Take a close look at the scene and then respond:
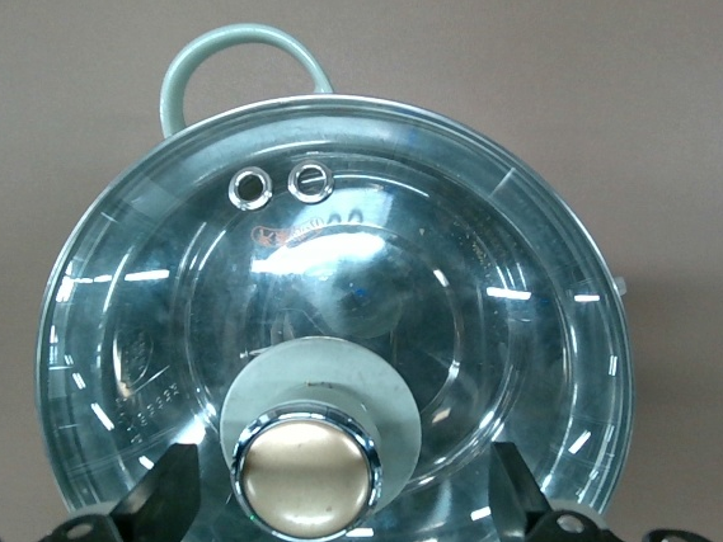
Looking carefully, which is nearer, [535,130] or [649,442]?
[535,130]

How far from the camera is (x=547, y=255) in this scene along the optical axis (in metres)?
0.188

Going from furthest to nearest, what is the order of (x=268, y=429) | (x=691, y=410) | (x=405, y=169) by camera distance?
(x=691, y=410), (x=405, y=169), (x=268, y=429)

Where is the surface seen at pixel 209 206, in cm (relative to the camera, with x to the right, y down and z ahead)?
(-6.3, -2.7, 20.4)

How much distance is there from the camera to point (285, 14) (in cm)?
30.6

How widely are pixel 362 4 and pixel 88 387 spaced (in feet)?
0.858

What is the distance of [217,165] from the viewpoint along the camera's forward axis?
0.194 m

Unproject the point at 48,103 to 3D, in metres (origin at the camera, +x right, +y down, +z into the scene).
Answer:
(-0.203, -0.109, 0.323)

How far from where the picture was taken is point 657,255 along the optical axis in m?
0.314

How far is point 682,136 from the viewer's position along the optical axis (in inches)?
11.89

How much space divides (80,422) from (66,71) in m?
0.231

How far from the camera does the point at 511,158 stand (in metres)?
0.179

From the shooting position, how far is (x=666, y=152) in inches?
11.98

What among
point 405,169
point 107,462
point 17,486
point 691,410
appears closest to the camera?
point 405,169

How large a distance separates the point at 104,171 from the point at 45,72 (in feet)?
0.235

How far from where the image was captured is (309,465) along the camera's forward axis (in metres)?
0.140

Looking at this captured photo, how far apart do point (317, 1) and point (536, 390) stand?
26.0 cm

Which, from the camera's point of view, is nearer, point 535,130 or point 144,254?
point 144,254

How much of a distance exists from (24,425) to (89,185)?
0.595 feet

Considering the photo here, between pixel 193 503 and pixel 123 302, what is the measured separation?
100mm

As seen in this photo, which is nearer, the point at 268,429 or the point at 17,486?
the point at 268,429

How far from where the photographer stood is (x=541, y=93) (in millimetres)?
304

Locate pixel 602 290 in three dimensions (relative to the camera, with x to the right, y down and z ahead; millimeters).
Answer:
(91, 7, 183)
